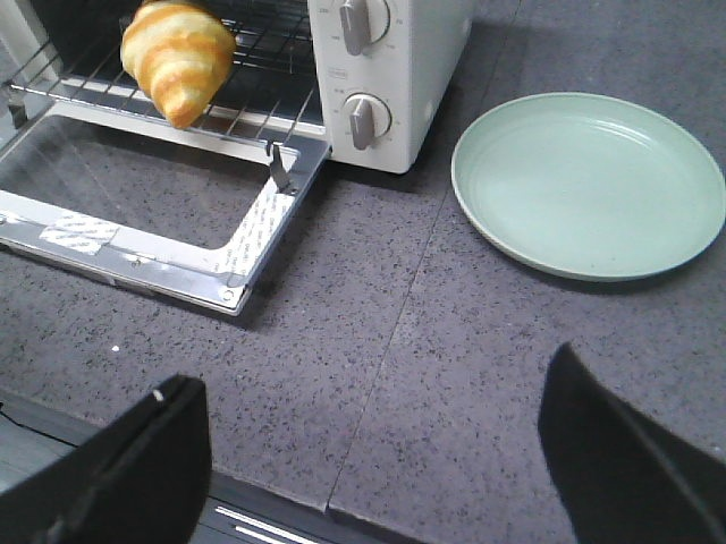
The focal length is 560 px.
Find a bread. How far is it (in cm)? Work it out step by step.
Position in the image: (177, 48)
Edges: (130, 26), (218, 88)
Apparent span = √((218 − 130)² + (88 − 26)²) = 108 px
Actual span ≈ 7.5 cm
Distance = focal length × actual span / apparent span = 560 × 7.5 / 108 = 38.9 cm
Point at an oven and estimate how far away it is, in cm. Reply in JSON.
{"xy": [338, 79], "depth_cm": 38.1}
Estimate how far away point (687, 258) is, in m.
0.373
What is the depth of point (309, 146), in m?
0.436
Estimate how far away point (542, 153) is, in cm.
46.9
